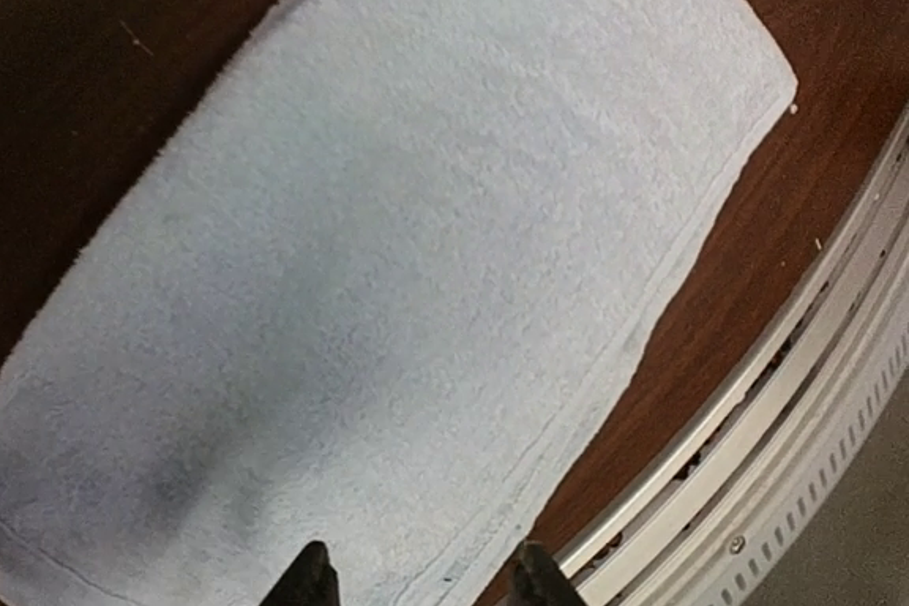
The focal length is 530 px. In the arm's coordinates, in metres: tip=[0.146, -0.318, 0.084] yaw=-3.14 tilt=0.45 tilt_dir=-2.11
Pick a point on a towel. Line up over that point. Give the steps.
Towel: pixel (366, 308)
Going straight down, the gripper lands at: (368, 451)
Error right in the image ~ 0.000 m
Error up in the image ~ 0.046 m
Image right, in the arm's axes = (cos(yaw), sin(yaw)) = (cos(-3.14), sin(-3.14)) = (-1.000, -0.002)
Image up, in the arm's axes = (-sin(yaw), cos(yaw)) = (0.002, -1.000)
Move = error right * image right + error up * image up = 0.000 * (-1.000, -0.002) + 0.046 * (0.002, -1.000) = (0.000, -0.046) m
Goal = tip + move = (0.146, -0.318) + (0.000, -0.046) = (0.146, -0.364) m
Length of the move = sqrt(0.000**2 + (-0.046)**2) = 0.046 m
Lined up to begin with (within 0.02 m)? 0.046 >= 0.02, so no
